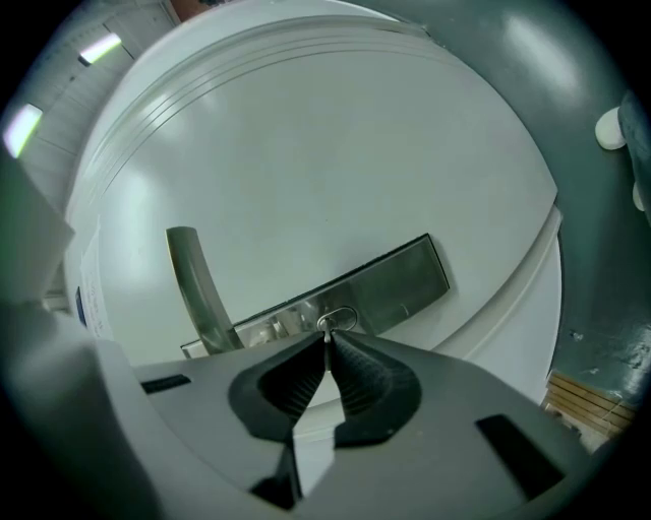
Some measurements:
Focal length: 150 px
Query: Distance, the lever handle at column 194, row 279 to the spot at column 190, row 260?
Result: 0.016m.
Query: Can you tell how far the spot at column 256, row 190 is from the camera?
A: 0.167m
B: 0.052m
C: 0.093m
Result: A
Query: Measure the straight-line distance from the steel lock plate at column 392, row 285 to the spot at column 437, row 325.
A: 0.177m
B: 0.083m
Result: B
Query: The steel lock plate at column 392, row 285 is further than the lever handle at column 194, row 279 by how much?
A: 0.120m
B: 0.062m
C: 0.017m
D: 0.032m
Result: B
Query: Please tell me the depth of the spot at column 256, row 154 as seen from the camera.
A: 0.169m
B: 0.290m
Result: A
